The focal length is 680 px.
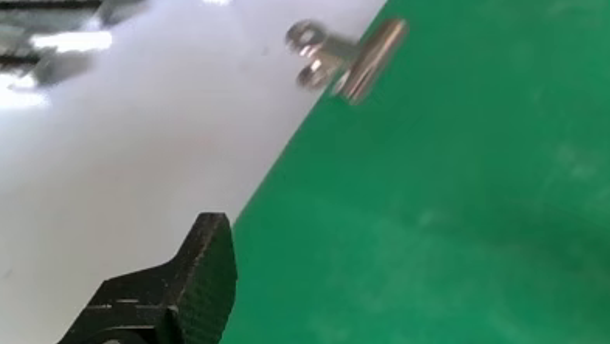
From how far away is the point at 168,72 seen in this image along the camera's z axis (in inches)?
23.42

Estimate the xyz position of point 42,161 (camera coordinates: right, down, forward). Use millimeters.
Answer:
(-200, -7, 554)

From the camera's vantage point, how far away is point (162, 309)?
0.401 feet

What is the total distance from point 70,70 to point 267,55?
0.582 feet

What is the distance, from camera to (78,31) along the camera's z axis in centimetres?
65.5

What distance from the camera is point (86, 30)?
25.66 inches

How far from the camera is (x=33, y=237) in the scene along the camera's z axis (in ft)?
1.65

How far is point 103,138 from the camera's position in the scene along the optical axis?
0.56 metres

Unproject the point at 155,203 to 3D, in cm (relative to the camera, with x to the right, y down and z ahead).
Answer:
(-10.4, 2.3, 49.9)

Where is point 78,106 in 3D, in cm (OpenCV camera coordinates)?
(-18.4, -5.4, 58.9)

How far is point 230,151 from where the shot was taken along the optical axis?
20.29 inches

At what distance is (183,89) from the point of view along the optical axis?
574mm

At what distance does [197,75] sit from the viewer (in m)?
0.58
